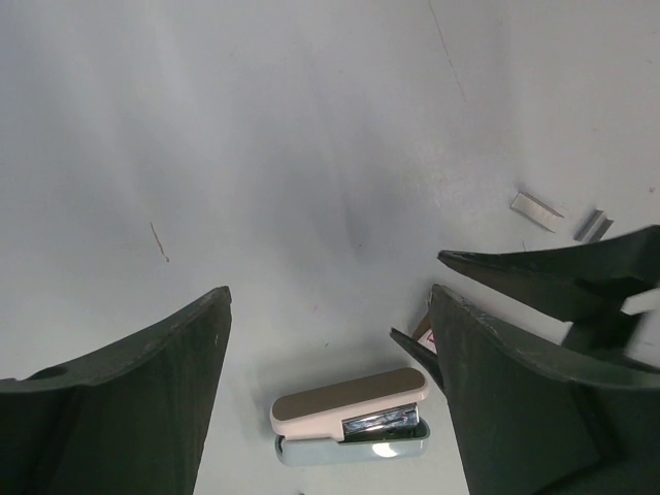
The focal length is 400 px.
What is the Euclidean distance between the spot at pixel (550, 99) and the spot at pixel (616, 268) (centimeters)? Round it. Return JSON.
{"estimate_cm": 16}
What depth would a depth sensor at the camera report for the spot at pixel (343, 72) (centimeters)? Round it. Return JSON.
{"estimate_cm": 24}
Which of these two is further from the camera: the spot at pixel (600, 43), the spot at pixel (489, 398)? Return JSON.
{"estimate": "spot at pixel (600, 43)"}
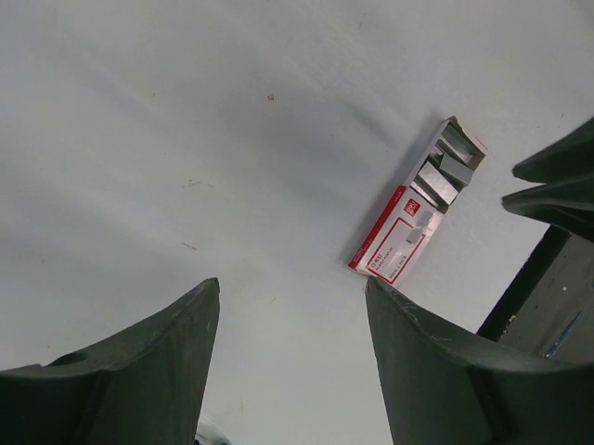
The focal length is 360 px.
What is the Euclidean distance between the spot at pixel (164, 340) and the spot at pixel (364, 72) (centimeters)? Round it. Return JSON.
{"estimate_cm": 21}
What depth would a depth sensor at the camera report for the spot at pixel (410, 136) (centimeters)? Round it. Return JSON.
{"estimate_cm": 25}
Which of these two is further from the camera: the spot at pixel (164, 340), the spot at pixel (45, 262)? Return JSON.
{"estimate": "spot at pixel (45, 262)"}
